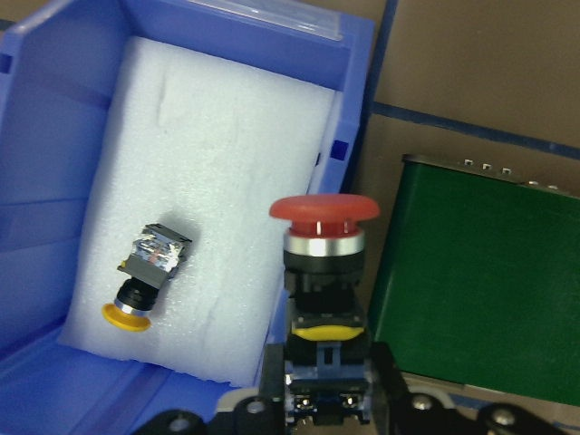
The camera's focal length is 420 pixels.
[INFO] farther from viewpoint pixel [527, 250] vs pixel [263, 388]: Pixel [527, 250]
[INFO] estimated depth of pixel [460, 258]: 303 millimeters
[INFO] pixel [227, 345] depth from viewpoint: 350 millimeters
